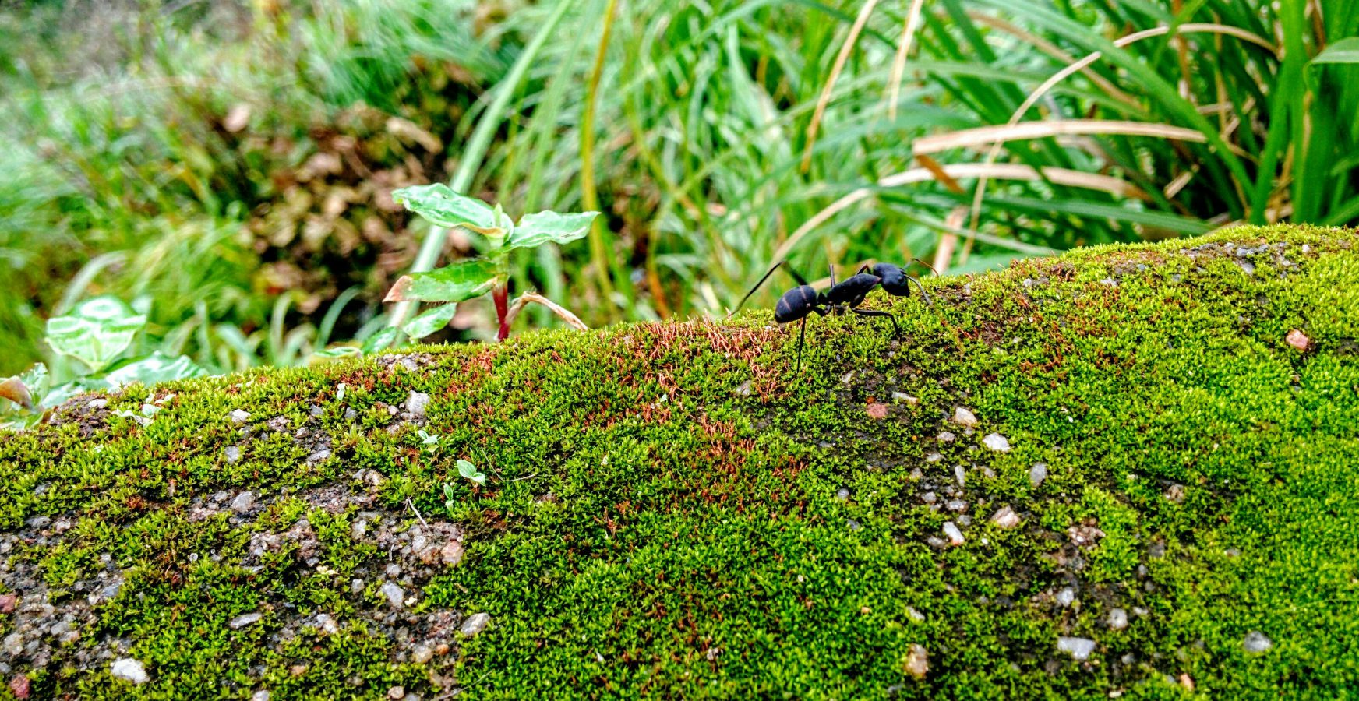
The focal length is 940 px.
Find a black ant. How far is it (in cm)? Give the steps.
Pixel: (838, 297)
Edges: (732, 313), (931, 268)
Size in the image = √((931 − 732)² + (313 − 268)²) = 204 px
Physical size ≈ 1.9 cm
Distance = focal length × physical size / size in the image = 940 × 1.9 / 204 = 8.8 cm
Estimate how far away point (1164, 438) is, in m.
0.075
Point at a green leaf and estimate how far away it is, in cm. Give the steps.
Pixel: (447, 283)
Edges: (387, 294), (498, 273)
Size in the image = √((498 − 387)² + (294 − 273)²) = 113 px
Physical size ≈ 1.1 cm
Distance = focal length × physical size / size in the image = 940 × 1.1 / 113 = 9.2 cm
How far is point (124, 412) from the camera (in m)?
0.080
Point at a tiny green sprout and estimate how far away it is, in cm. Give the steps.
Pixel: (478, 268)
Edges: (387, 297), (597, 213)
Size in the image = √((597 − 387)² + (297 − 213)²) = 226 px
Physical size ≈ 2.1 cm
Distance = focal length × physical size / size in the image = 940 × 2.1 / 226 = 8.7 cm
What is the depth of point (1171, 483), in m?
0.073
